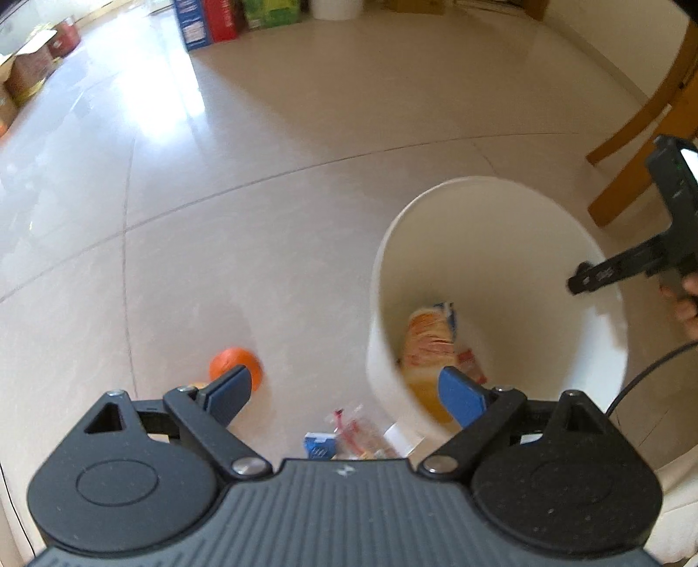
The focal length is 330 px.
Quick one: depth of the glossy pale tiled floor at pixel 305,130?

604 millimetres

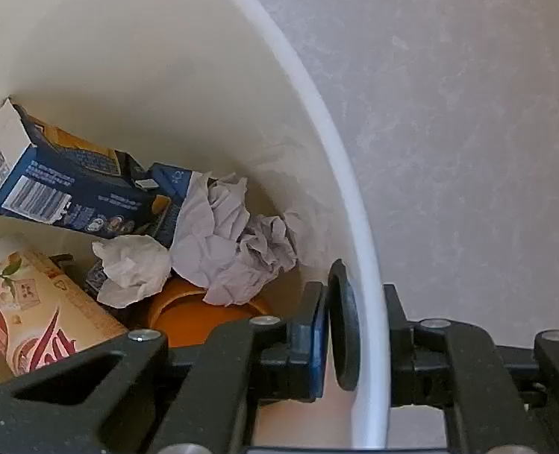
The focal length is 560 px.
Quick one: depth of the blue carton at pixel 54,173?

232 millimetres

